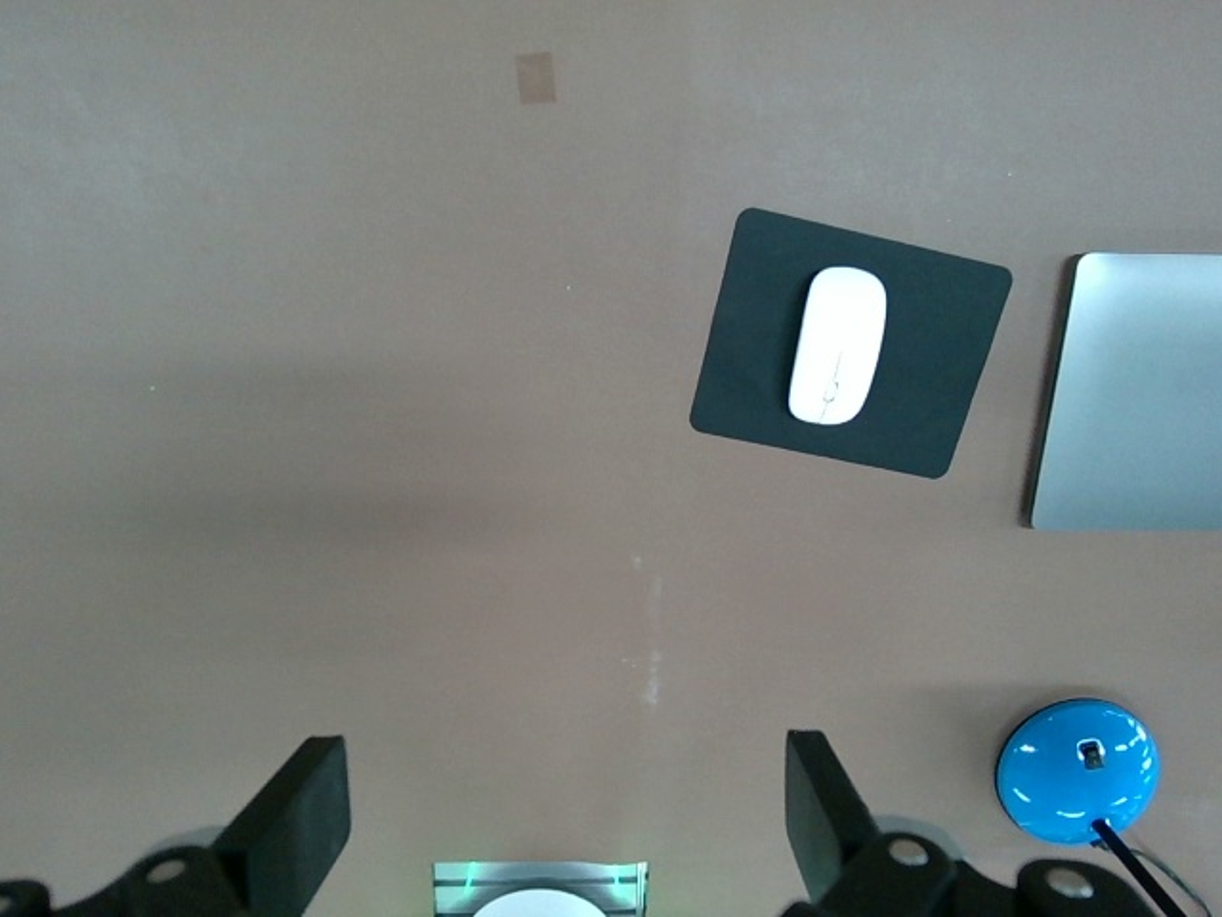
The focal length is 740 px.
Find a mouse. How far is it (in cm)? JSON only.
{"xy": [846, 300], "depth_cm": 51.6}
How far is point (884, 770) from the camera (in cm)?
65.0
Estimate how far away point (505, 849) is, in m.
0.659
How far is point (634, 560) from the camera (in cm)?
58.3
